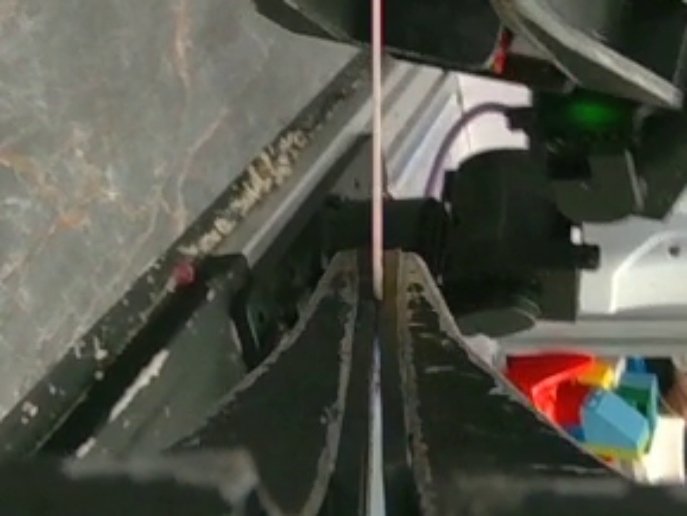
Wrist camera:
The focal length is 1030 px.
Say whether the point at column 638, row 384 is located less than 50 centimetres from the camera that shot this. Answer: no
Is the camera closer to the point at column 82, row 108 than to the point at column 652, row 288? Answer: yes
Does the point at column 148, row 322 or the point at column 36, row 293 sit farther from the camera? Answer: the point at column 148, row 322
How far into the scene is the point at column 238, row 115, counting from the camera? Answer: 49.6 centimetres
